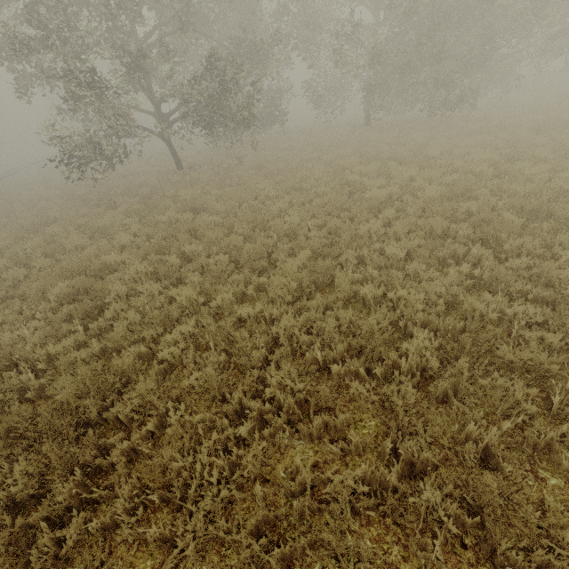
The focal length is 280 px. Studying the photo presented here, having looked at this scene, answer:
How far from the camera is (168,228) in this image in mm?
9195

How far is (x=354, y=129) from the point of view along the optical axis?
20.9 meters

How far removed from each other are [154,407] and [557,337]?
5.32m

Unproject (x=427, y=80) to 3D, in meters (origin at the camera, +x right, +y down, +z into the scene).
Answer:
(8.30, -11.87, 16.55)

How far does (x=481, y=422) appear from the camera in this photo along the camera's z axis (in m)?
3.17

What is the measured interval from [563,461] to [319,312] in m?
3.29

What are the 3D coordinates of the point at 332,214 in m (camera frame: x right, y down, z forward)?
(1.47, -2.12, 8.65)

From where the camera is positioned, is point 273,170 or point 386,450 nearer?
point 386,450

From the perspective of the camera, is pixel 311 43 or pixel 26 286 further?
pixel 311 43

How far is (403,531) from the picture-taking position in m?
2.60

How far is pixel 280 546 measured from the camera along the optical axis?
2.64 m

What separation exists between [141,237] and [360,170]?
28.0ft

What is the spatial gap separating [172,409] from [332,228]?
562 centimetres

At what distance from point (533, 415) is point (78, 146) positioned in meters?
17.2

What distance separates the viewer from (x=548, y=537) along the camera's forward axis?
238 cm

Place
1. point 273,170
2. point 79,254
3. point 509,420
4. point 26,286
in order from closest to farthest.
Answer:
point 509,420, point 26,286, point 79,254, point 273,170

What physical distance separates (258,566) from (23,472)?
2.63 meters

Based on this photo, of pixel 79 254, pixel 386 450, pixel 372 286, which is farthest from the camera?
pixel 79 254

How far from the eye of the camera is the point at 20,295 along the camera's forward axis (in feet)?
23.6

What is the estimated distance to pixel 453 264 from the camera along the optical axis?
5688 millimetres

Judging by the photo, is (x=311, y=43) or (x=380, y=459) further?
(x=311, y=43)

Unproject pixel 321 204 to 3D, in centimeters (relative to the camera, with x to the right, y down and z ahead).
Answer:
(124, -271, 958)

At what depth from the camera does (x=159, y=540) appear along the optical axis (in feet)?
8.77
